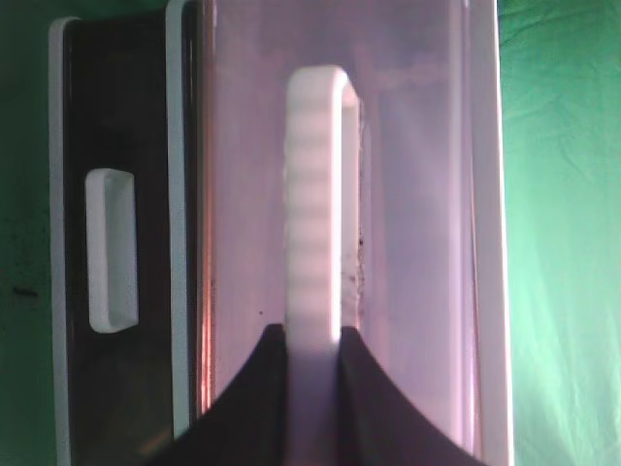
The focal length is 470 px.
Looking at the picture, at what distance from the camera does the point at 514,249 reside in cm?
47.6

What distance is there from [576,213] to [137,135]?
41.0 centimetres

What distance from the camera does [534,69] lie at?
504mm

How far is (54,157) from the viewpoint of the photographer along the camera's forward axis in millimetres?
329

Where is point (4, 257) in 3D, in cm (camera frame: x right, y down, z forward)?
(-18.8, 2.6, 29.2)

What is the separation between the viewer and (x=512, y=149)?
49.5 cm

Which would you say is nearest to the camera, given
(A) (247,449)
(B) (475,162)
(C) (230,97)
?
(A) (247,449)

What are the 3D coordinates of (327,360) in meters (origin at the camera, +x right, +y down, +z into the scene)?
(0.003, 0.030, 0.098)

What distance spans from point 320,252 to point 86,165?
10.94 inches

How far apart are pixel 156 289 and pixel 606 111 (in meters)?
0.462

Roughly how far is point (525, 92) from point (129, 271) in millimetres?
426

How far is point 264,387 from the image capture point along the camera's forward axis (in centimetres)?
8.4

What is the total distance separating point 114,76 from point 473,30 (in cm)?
23.4

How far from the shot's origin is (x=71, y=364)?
0.320 metres

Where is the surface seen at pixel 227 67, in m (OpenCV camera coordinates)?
(-0.056, -0.097, 0.312)

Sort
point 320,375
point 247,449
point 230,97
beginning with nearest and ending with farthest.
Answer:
1. point 247,449
2. point 320,375
3. point 230,97

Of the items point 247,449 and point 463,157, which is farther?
point 463,157

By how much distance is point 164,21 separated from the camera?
12.75 inches

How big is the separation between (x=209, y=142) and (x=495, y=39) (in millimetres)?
183

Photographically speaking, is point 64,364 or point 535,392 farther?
point 535,392

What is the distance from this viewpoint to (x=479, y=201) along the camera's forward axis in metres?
0.264

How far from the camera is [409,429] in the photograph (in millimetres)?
73

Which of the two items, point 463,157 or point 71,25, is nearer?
point 463,157
